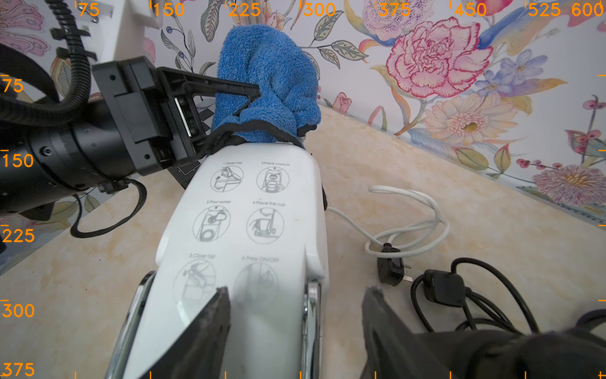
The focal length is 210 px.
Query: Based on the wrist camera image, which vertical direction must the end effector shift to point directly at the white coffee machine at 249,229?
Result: up
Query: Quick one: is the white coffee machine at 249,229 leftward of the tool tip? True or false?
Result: true
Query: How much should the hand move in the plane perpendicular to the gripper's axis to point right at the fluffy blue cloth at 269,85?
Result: left 2 cm, then up 8 cm
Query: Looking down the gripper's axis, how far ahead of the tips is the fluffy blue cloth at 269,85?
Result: 14 cm
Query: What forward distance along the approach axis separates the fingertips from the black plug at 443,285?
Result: 13 cm
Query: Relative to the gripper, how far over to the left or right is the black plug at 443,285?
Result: right 19 cm
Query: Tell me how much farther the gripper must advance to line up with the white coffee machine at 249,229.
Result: 3 cm
